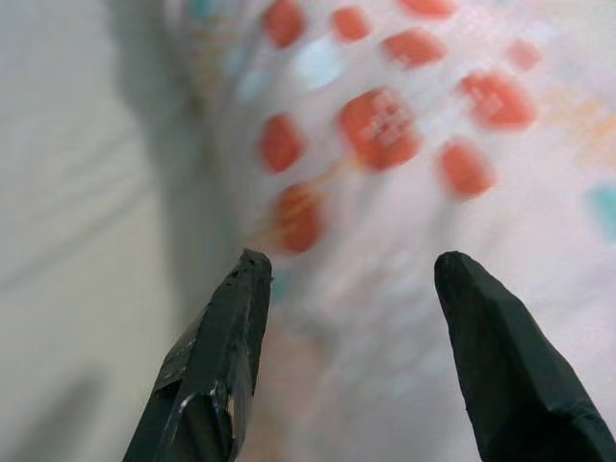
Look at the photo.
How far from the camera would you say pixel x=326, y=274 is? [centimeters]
15.7 cm
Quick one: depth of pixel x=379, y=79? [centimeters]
19.1 cm
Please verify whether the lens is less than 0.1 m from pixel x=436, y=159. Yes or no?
No
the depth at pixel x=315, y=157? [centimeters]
17.9 cm
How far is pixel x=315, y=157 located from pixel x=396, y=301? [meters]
0.074 m
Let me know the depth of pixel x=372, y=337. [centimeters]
14.3 cm
